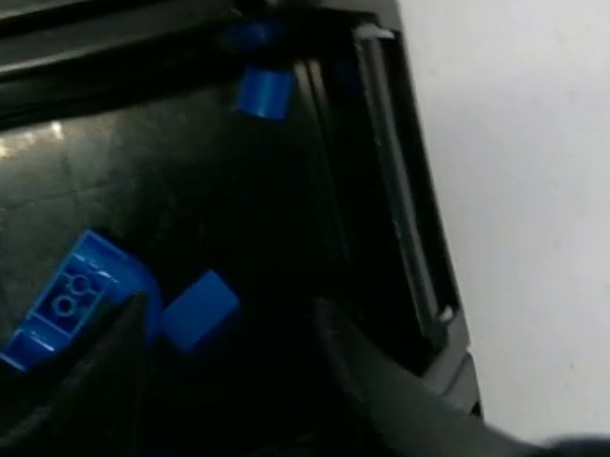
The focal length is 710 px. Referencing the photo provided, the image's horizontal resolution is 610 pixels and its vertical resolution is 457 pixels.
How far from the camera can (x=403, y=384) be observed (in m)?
0.098

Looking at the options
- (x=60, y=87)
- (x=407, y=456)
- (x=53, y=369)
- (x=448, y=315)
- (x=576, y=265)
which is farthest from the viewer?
(x=576, y=265)

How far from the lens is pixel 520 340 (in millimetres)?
274

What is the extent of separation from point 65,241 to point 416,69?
5.39 inches

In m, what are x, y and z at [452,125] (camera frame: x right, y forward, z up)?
(0.053, 0.260, 0.038)

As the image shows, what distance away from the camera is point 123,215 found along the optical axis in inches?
9.22

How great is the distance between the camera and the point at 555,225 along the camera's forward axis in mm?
272

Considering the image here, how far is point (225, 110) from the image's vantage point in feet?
0.781

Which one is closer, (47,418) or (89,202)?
(47,418)

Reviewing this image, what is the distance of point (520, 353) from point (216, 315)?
0.394 ft

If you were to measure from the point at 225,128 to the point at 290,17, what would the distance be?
0.240 feet

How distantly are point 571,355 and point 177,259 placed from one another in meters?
0.156

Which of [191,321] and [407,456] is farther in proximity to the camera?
[191,321]

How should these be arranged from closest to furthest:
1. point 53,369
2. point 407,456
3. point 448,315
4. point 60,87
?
point 407,456 < point 53,369 < point 60,87 < point 448,315

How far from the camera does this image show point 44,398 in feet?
0.287

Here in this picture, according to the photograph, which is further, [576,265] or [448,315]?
[576,265]

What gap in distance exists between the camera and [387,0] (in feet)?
0.687

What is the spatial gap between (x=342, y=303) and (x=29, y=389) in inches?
6.72

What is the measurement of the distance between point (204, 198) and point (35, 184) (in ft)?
0.184

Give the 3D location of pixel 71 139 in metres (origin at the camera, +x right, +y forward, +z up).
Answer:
(-0.077, 0.228, 0.029)

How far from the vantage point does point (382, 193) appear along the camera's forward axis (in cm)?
21.6

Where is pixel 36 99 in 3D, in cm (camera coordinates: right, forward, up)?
(-7.9, 20.1, 3.8)

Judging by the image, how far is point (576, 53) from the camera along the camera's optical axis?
0.266m
